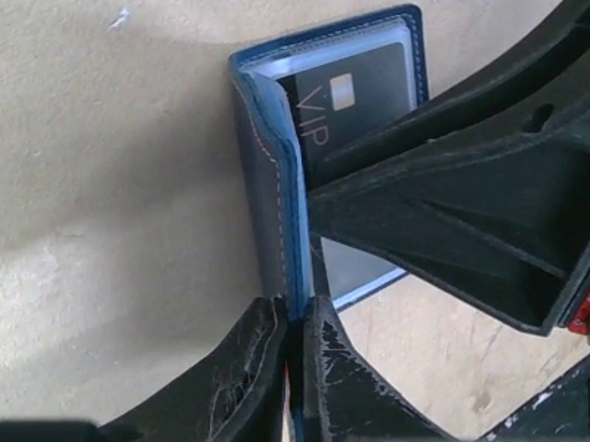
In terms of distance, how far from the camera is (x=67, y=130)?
0.169m

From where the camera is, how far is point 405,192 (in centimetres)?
17.6

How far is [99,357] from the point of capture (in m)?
0.193

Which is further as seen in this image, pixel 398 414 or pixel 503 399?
pixel 503 399

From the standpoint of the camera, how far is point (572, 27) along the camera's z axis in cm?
15.8

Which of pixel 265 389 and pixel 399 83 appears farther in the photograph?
pixel 399 83

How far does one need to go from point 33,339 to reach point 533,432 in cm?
29.2

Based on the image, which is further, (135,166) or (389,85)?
(389,85)

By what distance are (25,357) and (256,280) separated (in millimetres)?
74

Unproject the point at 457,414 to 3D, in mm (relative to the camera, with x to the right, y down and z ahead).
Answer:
(82, 96, 314)

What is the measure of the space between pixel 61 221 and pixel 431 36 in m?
0.145

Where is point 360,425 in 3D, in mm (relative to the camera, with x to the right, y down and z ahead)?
(8, 24, 76)

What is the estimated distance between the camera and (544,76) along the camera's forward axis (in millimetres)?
164

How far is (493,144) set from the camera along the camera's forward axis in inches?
5.98

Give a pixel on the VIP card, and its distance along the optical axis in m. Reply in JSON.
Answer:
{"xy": [343, 102], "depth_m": 0.210}

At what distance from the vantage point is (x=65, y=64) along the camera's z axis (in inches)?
6.46

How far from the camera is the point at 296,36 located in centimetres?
19.9

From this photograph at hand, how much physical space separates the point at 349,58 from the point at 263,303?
0.342 feet
